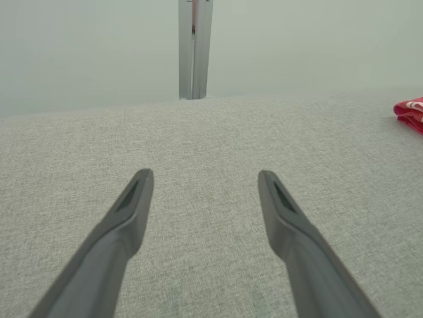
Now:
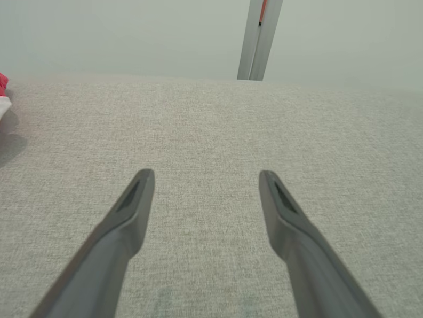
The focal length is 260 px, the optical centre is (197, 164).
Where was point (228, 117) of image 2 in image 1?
[160, 156]
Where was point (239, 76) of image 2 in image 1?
[181, 95]
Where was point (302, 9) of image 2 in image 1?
[233, 17]
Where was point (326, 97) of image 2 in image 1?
[268, 111]
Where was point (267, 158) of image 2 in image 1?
[209, 205]
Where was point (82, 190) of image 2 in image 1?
out of view
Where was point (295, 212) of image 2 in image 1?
on the gripper
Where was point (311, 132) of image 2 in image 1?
[257, 159]
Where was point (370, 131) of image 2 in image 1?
[319, 146]
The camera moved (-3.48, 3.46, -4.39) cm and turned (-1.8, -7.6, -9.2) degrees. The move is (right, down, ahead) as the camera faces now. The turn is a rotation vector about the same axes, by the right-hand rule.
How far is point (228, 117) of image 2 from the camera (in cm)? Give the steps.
Match in image 1: (160, 156)
Lens distortion: small
With the camera's turn undone = (160, 156) rotated by (1.8, 7.6, 9.2) degrees = (197, 145)
Disparity in x = 197 - 228 = -31 px
Pixels from centre = 197 - 197 = 0 px
Depth = (focal length × move right - pixels from centre × move ahead) / disparity = (260 × (-3.48) - 0 × (-4.39)) / (-31) = (-904.8 - 0) / (-31) = -904.8 / (-31) = 29.2 cm
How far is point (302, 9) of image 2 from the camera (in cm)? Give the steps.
Match in image 1: (233, 17)
Lens distortion: small
With the camera's turn undone = (233, 17) rotated by (1.8, 7.6, 9.2) degrees = (295, 12)
Disparity in x = 295 - 302 = -7 px, too small to triangulate
Estimated depth ≈ 62.7 cm
